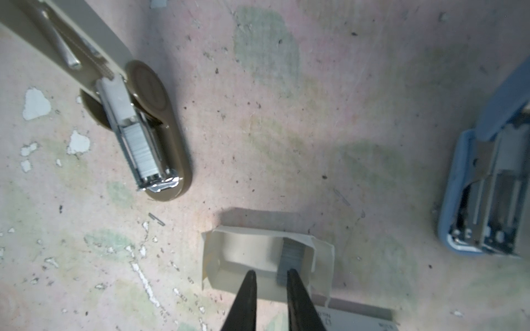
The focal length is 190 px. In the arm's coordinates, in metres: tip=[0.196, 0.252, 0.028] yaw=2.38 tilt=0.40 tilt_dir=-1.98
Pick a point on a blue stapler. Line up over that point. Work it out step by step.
Blue stapler: pixel (487, 183)
Where the gripper would land: (271, 261)
Error right in the picture: about 0.097 m
Error up in the picture: about 0.047 m
Picture right, in the arm's axes = (cos(yaw), sin(yaw)) = (cos(2.38), sin(2.38)) = (-0.724, 0.690)
Picture up, in the arm's axes = (-sin(yaw), cos(yaw)) = (-0.690, -0.724)
Move = error right * picture right + error up * picture up = 0.097 * (-0.724, 0.690) + 0.047 * (-0.690, -0.724) = (-0.103, 0.033) m
Goal = tip + move = (0.196, 0.252) + (-0.103, 0.033) = (0.093, 0.285) m
Distance to move = sqrt((-0.103)^2 + 0.033^2) = 0.108 m
Lined up before moving (within 0.02 m)? 0.108 >= 0.02, so no
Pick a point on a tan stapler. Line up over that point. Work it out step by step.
Tan stapler: pixel (160, 120)
Where the gripper would land: (271, 261)
Error right in the picture: about -0.056 m
Error up in the picture: about 0.076 m
Picture right, in the arm's axes = (cos(yaw), sin(yaw)) = (cos(2.38), sin(2.38)) = (-0.724, 0.690)
Picture up, in the arm's axes = (-sin(yaw), cos(yaw)) = (-0.690, -0.724)
Move = error right * picture right + error up * picture up = -0.056 * (-0.724, 0.690) + 0.076 * (-0.690, -0.724) = (-0.012, -0.094) m
Goal = tip + move = (0.196, 0.252) + (-0.012, -0.094) = (0.184, 0.158) m
Distance to move = sqrt((-0.012)^2 + (-0.094)^2) = 0.095 m
Lined up before moving (within 0.02 m)? 0.095 >= 0.02, so no
